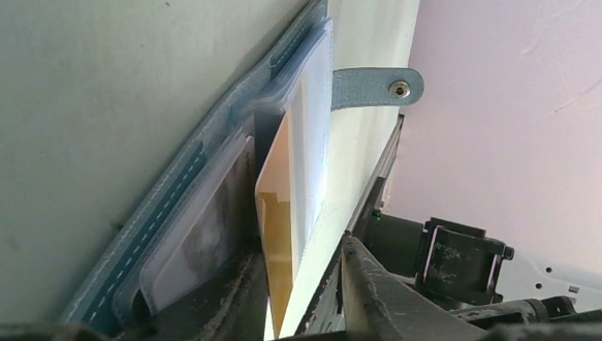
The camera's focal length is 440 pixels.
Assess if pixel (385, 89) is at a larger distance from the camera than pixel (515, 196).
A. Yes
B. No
B.

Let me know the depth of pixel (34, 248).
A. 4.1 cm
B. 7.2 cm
B.

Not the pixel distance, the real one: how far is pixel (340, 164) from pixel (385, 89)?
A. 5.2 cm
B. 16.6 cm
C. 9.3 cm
C.

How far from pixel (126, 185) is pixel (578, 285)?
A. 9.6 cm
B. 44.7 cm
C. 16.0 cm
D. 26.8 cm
B.

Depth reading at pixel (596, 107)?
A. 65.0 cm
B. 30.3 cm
A.

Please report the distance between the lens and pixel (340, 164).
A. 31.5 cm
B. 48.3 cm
A.

